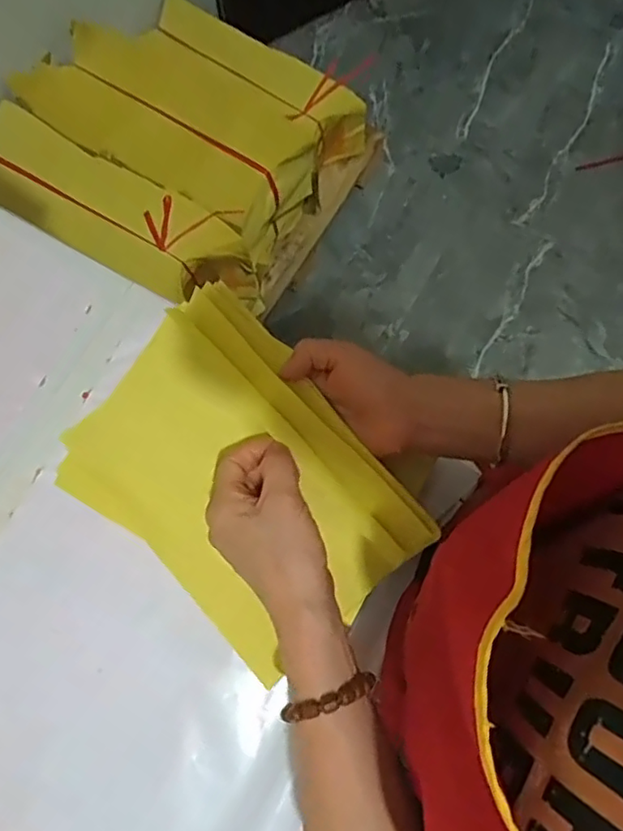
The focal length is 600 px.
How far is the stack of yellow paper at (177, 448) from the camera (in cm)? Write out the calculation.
Endpoints: (128, 370), (365, 600)
Physical size ≈ 22.1 cm
Apparent size = sqrt((365 - 128)^2 + (600 - 370)^2) = 330 px
Distance = focal length * physical size / apparent size = 600 * 22.1 / 330 = 40.2 cm
